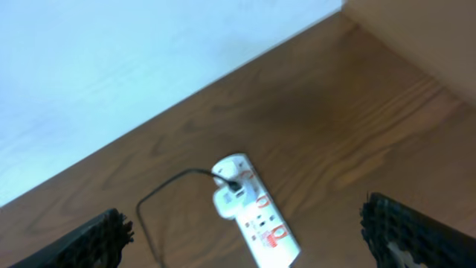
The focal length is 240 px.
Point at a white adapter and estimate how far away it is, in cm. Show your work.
Location: (247, 205)
Endpoints: (237, 224), (273, 202)
Apparent size = sqrt((273 - 237)^2 + (224 - 202)^2) = 42 px
Actual size: about 6.9 cm
Distance from the camera = focal length * actual size / apparent size = 240 * 6.9 / 42 = 39.4 cm
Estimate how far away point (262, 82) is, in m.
0.533
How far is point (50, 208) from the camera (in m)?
0.550
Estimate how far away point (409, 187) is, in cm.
36.5
